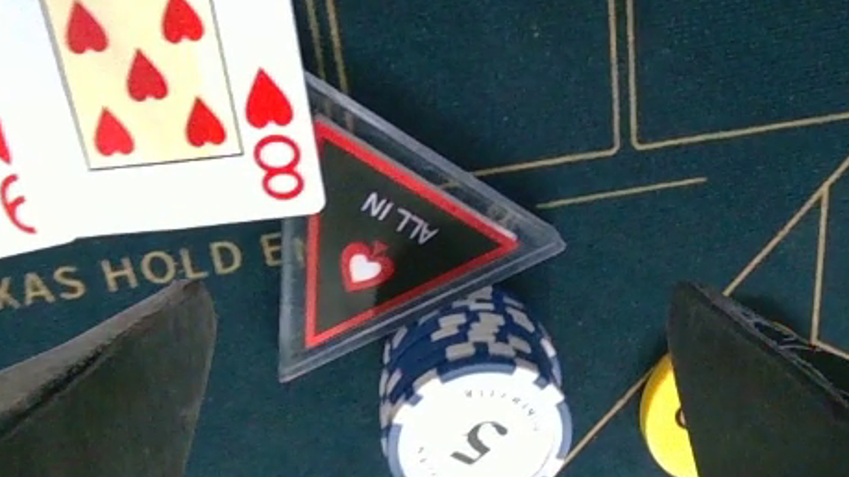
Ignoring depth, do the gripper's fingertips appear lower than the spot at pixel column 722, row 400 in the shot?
No.
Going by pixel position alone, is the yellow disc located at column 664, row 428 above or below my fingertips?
Below.
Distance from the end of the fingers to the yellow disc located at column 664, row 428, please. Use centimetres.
9.3 cm.
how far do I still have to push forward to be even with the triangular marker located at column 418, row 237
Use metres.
0.024 m.
